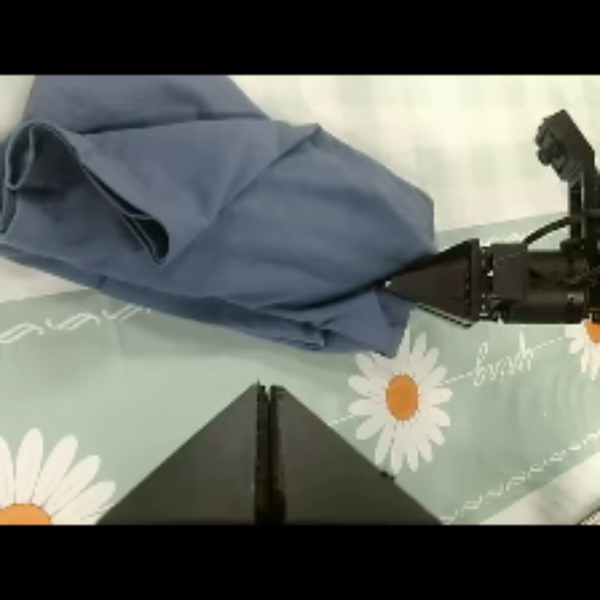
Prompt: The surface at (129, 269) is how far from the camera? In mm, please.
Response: I'd say 400 mm.

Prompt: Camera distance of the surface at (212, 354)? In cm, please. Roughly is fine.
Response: About 44 cm.

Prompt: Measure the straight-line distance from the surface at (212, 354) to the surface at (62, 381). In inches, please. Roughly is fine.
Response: ~4 in

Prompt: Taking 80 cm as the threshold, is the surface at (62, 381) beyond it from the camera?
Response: no

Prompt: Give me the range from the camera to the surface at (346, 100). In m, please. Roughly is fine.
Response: Approximately 0.54 m.

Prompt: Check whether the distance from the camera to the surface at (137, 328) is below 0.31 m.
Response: no

